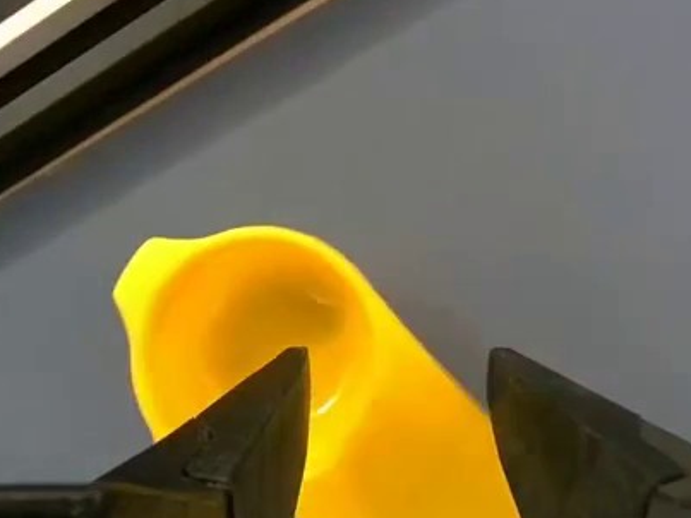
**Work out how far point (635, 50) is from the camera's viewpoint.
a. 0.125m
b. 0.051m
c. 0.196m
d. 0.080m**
a.

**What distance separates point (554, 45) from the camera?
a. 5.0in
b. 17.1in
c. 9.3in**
a.

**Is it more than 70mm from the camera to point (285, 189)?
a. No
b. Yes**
b.

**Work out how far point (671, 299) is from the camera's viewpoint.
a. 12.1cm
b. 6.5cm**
a.

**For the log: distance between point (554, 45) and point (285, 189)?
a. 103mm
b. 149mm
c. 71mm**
c.

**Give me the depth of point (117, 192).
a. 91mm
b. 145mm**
b.

